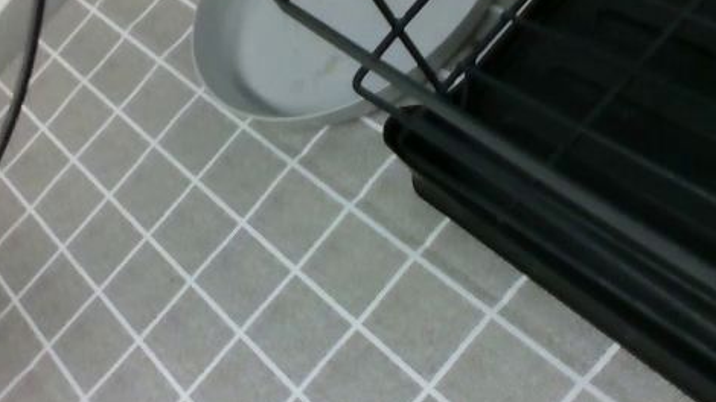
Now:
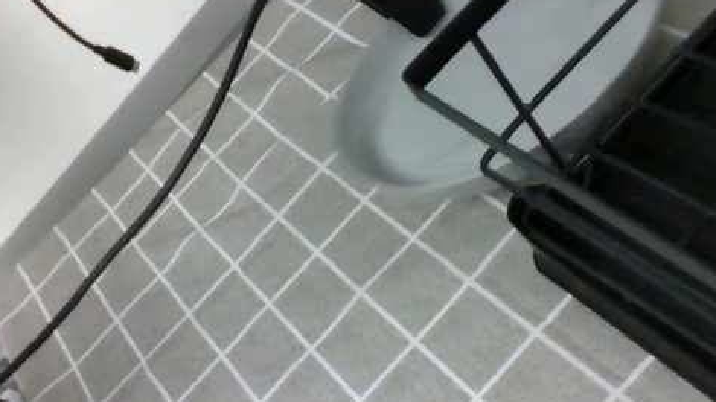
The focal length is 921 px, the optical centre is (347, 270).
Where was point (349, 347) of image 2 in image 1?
[229, 278]
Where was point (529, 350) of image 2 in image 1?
[408, 275]
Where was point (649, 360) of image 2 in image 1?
[523, 279]
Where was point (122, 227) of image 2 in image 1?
out of view
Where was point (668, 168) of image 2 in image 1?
[542, 85]
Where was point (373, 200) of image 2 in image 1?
[252, 124]
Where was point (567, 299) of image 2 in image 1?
[445, 222]
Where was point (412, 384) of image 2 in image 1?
[292, 313]
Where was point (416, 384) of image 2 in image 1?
[297, 313]
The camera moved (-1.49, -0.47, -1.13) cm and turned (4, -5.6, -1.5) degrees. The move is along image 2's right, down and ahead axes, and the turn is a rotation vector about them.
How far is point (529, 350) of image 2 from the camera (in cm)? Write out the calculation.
Same point in image 1: (408, 275)
Lens distortion: small
Corrected for the turn = (408, 275) rotated by (-4, 5.6, 1.5) degrees = (499, 343)
Disparity in x = 499 - 529 = -30 px
Pixels from centre = 499 - 347 = 152 px
Depth = (focal length * move right - pixels from centre * move ahead) / disparity = (921 * (-1.49) - 152 * (-1.13)) / (-30) = (-1372.29 - (-171.76)) / (-30) = -1200.53 / (-30) = 40.0 cm
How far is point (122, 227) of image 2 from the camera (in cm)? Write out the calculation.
Same point in image 1: out of view, so can't triangulate
Estimated depth: about 62.8 cm
